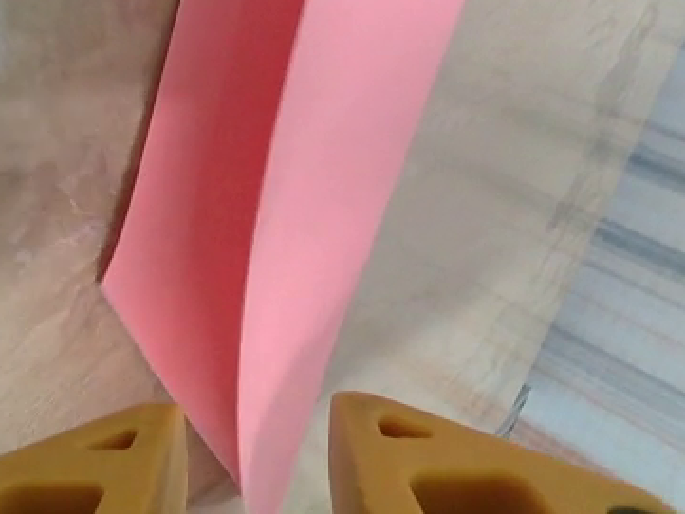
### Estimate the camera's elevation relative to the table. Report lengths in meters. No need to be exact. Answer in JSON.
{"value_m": 0.07}

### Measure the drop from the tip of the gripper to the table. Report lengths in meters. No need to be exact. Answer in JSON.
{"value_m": 0.04}

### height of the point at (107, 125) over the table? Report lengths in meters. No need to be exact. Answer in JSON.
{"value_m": 0.00}

